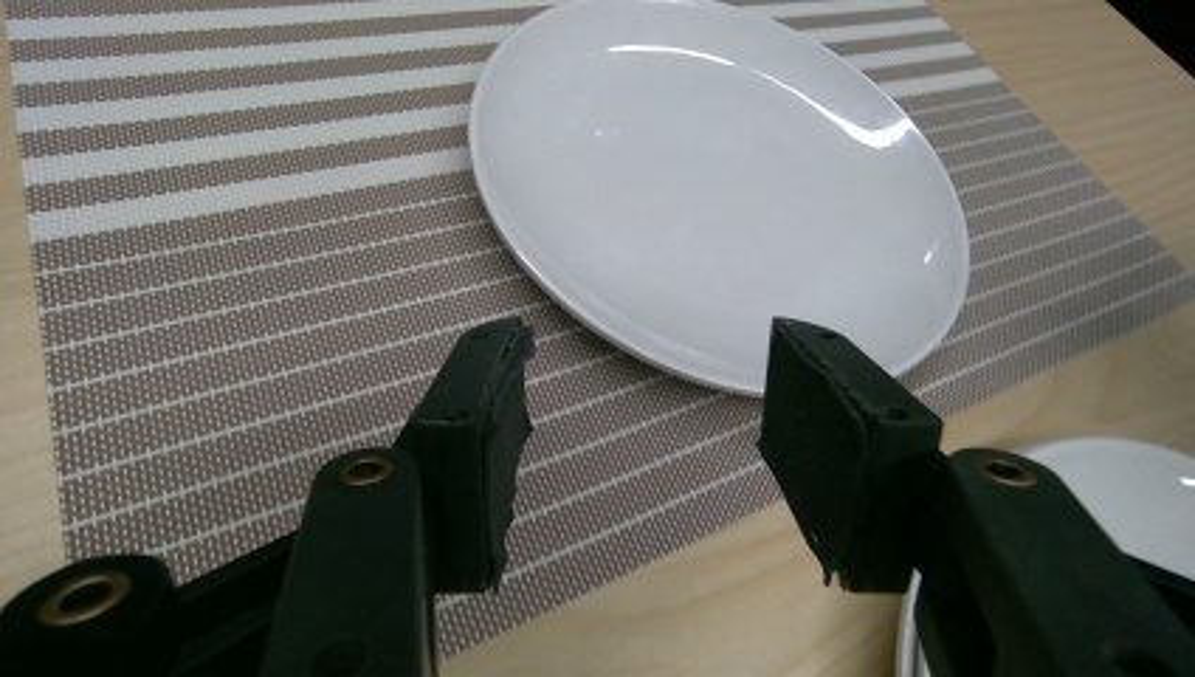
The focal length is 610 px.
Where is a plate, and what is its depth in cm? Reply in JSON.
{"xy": [714, 187], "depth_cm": 24.9}
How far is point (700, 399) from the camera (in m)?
0.203
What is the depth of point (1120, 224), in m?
0.308
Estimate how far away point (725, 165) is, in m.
0.257
